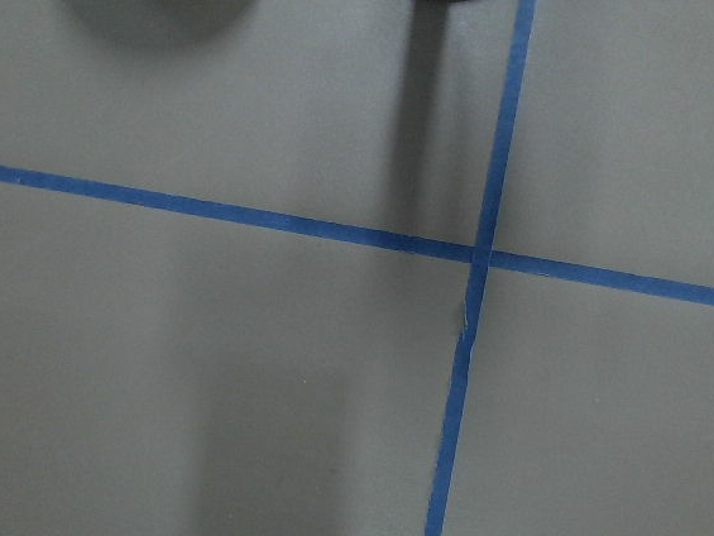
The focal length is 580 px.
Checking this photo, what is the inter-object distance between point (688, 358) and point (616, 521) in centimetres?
10.1

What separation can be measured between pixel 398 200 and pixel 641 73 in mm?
159

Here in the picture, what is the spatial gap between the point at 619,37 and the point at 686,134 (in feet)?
0.225

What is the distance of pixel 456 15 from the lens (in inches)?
13.71

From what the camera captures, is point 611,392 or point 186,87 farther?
point 186,87

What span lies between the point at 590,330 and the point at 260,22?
268 millimetres

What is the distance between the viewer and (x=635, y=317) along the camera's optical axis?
0.334 metres

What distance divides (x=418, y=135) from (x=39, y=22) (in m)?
0.247

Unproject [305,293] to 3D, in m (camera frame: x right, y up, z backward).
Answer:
(-0.031, -0.015, -0.347)

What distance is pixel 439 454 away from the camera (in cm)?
33.8

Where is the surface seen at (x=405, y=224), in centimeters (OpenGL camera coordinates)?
(2.8, 2.6, -34.5)

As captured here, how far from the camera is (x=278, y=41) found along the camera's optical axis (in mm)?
355

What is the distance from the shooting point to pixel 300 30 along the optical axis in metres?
0.354

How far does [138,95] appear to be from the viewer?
14.13 inches

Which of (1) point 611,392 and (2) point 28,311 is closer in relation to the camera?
(1) point 611,392

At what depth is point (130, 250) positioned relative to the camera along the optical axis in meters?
0.355

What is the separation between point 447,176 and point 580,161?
3.03 inches

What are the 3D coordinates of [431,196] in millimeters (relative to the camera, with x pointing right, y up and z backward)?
(44, 42, -344)

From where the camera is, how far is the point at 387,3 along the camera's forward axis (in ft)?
1.152

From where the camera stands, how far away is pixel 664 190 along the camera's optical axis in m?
0.336
